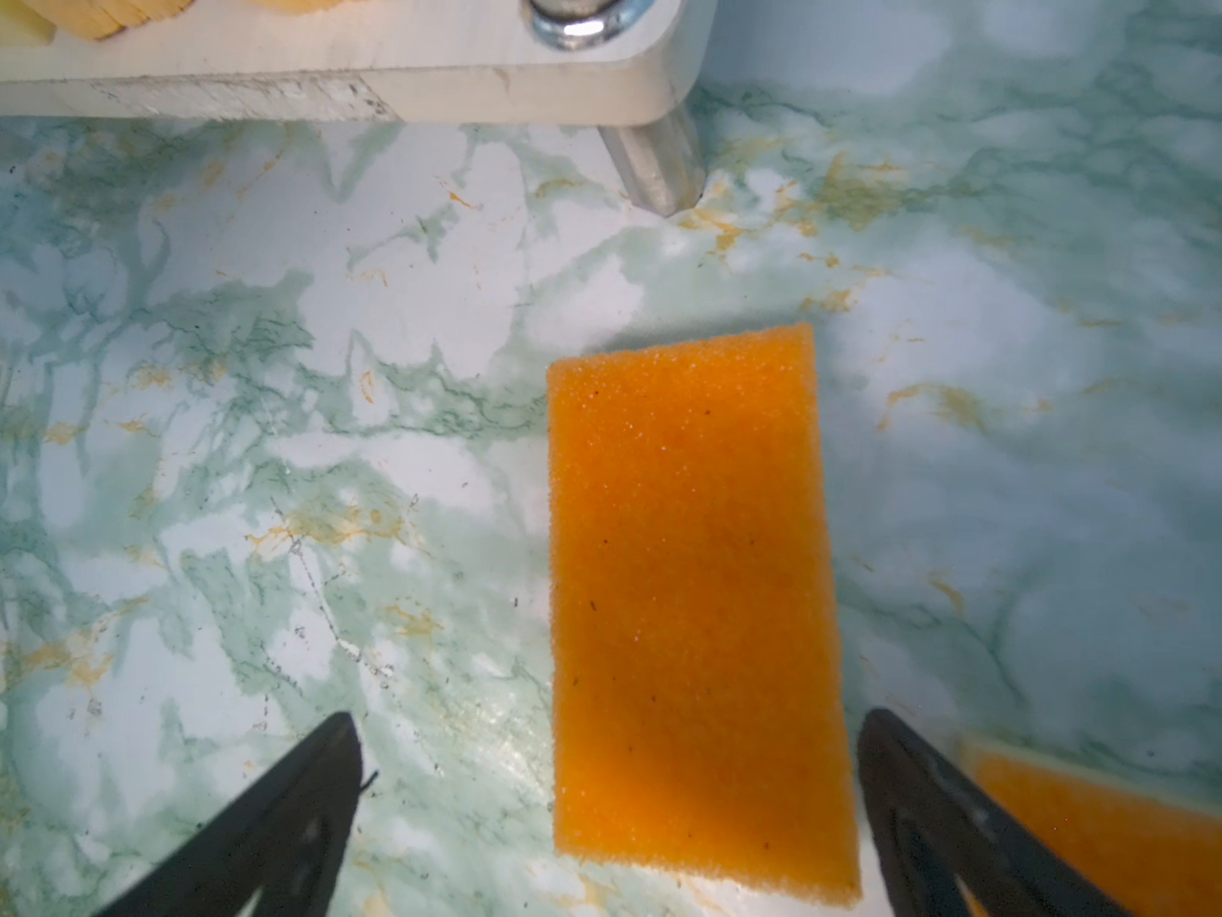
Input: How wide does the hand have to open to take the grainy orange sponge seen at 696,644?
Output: 6.5 cm
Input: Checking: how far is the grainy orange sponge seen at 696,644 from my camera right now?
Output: 11.4 cm
